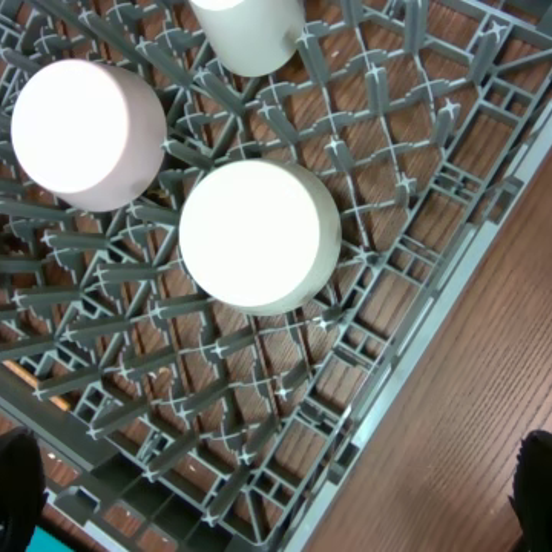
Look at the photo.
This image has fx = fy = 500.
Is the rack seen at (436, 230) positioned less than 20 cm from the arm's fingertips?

No.

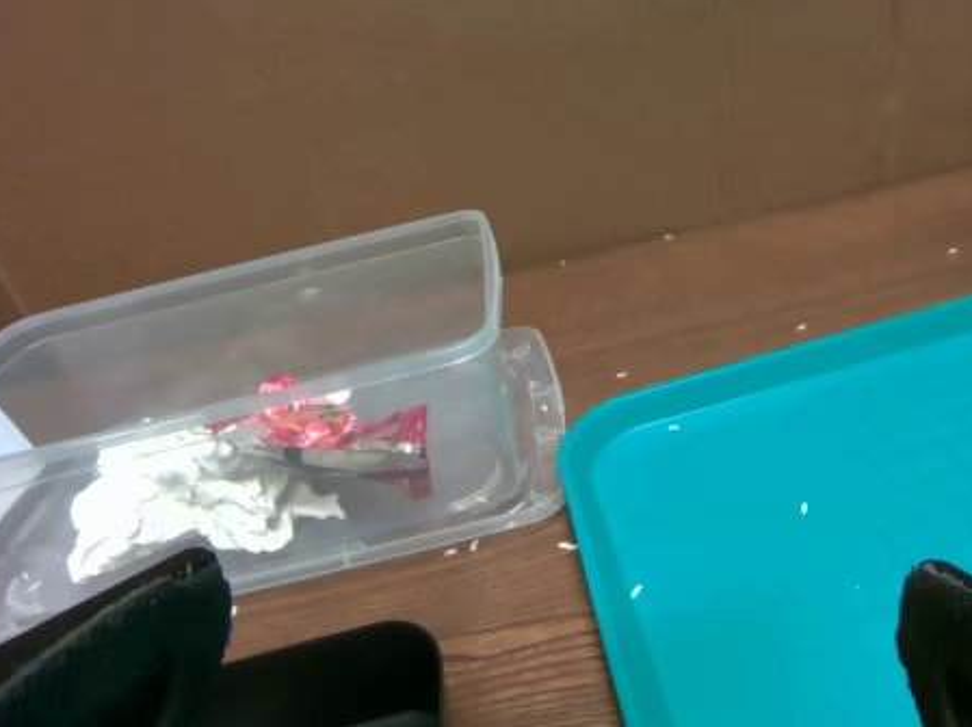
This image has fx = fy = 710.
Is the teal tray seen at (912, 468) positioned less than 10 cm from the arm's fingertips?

No.

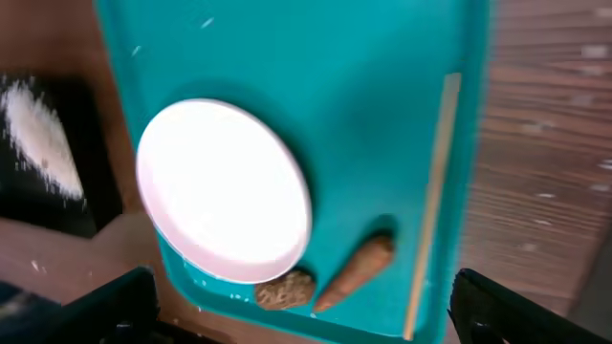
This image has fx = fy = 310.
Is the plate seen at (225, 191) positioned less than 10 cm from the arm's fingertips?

No.

